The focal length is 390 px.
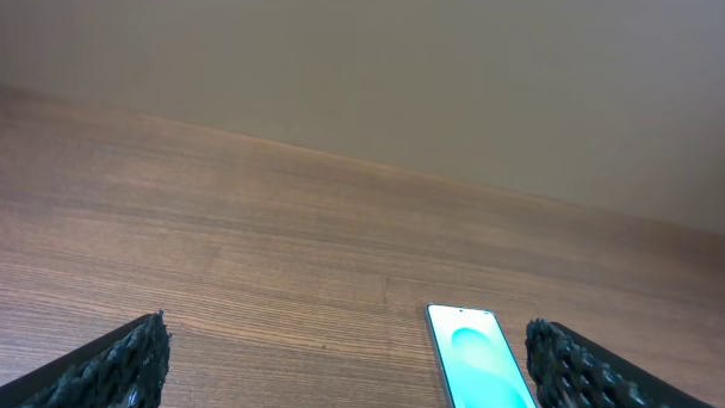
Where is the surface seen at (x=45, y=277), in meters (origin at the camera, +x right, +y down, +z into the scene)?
(-0.242, 0.056, 0.289)

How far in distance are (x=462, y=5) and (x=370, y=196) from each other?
28.3 cm

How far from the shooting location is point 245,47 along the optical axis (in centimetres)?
53.1

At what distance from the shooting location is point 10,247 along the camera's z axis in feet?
1.001

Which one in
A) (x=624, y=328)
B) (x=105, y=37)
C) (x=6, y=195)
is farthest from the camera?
(x=105, y=37)

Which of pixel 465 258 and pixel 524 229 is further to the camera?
pixel 524 229

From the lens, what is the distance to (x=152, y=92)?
22.01 inches

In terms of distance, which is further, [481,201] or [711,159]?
[711,159]

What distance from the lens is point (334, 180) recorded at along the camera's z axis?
0.538 m

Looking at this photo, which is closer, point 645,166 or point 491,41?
point 491,41

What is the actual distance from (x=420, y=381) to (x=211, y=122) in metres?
0.477

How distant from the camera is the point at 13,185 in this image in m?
0.369

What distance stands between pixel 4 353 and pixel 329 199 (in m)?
0.330

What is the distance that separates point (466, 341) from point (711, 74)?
0.583 meters

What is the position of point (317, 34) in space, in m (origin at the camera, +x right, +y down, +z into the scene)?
(-0.061, -0.233, 0.526)

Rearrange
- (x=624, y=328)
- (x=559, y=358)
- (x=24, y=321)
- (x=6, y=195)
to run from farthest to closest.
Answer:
(x=624, y=328) → (x=6, y=195) → (x=24, y=321) → (x=559, y=358)

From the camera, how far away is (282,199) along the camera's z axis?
466 millimetres

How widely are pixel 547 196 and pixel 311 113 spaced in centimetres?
42.7

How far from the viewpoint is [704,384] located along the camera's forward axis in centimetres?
37.1

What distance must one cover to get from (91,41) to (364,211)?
0.443 m

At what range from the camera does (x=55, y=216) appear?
34.6 centimetres

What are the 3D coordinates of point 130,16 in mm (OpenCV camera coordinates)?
(-310, -251, 505)

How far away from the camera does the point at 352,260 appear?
40.0 cm
